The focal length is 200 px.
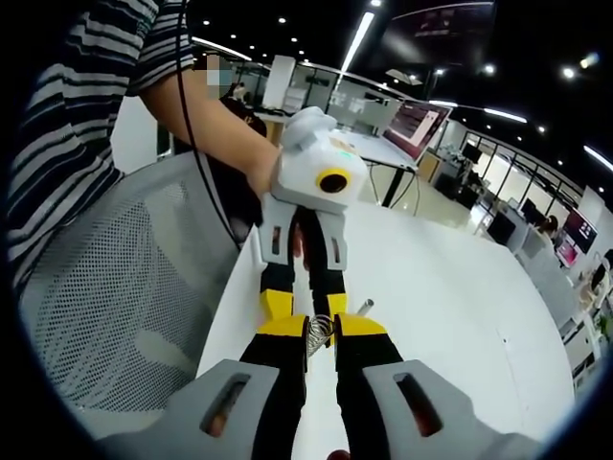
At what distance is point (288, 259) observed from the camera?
0.537 feet

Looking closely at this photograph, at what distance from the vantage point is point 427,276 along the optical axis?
0.400 meters

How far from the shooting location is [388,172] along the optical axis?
3.861 m

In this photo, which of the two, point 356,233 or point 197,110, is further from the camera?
point 356,233

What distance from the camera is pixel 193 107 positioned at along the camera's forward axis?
192mm

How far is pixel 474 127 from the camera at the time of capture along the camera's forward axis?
4.244 meters

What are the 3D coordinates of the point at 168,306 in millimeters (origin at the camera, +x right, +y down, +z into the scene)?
(-183, 98, 192)

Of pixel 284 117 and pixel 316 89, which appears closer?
pixel 284 117

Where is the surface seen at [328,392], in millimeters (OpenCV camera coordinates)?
(16, 190, 178)

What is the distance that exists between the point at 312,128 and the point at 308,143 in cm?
1.4

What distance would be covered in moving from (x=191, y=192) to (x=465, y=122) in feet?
23.142

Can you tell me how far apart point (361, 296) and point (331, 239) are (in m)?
0.174

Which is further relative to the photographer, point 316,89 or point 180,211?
point 316,89

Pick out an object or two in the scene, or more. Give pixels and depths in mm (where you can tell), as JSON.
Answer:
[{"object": "grey mesh chair", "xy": [124, 278]}, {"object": "spring", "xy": [320, 334], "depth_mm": 116}]

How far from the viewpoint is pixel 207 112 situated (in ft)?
0.664

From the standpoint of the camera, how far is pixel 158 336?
0.164 m

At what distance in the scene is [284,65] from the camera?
4.385 metres

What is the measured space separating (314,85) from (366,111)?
167.1cm
